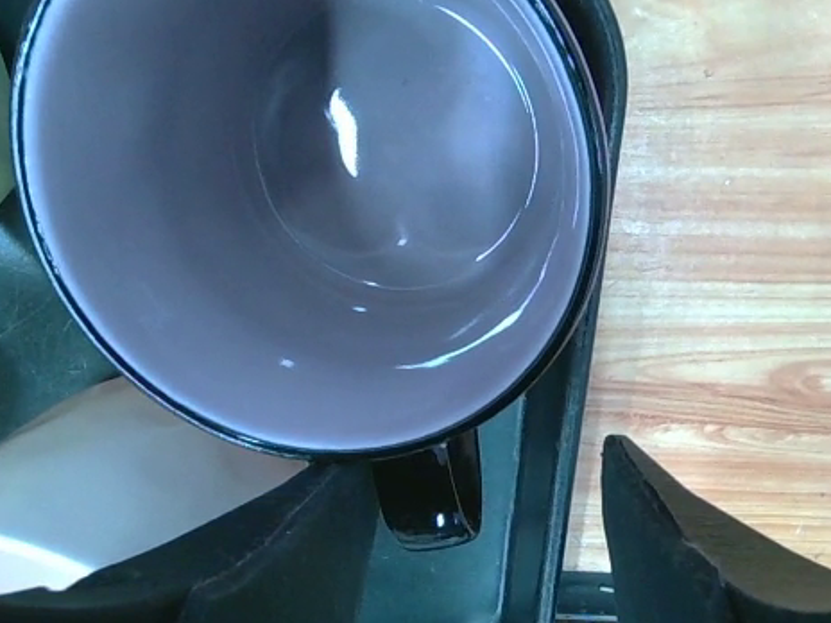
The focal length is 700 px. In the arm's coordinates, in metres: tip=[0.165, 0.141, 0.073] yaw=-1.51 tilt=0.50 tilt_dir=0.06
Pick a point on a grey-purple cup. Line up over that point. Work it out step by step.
Grey-purple cup: at (310, 172)
Where the gripper would land: (489, 455)
Offset right in the picture ≈ -0.042 m
Offset up in the picture ≈ 0.055 m
Picture right, in the arm's axes = (cos(yaw), sin(yaw)) = (cos(-1.51), sin(-1.51)) = (0.061, -0.998)
Picture up, in the arm's axes = (-sin(yaw), cos(yaw)) = (0.998, 0.061)
Move = offset right × picture right + offset up × picture up = -0.042 × (0.061, -0.998) + 0.055 × (0.998, 0.061) = (0.052, 0.045) m
Goal = tip + move = (0.165, 0.141) + (0.052, 0.045) = (0.217, 0.186) m
Length of the move = √(0.052² + 0.045²) = 0.069 m
Lined up before moving (within 0.02 m)? 0.069 ≥ 0.02, so no
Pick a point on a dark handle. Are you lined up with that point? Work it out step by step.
Dark handle: at (432, 494)
Where the gripper would land: (489, 455)
Offset right in the picture ≈ -0.011 m
Offset up in the picture ≈ -0.004 m
Picture right, in the arm's axes = (cos(yaw), sin(yaw)) = (cos(-1.51), sin(-1.51)) = (0.061, -0.998)
Picture up, in the arm's axes = (-sin(yaw), cos(yaw)) = (0.998, 0.061)
Move = offset right × picture right + offset up × picture up = -0.011 × (0.061, -0.998) + (-0.004) × (0.998, 0.061) = (-0.005, 0.011) m
Goal = tip + move = (0.165, 0.141) + (-0.005, 0.011) = (0.160, 0.152) m
Length of the move = √((-0.005)² + 0.011²) = 0.012 m
Lined up (within 0.02 m)? 0.012 < 0.02, so yes
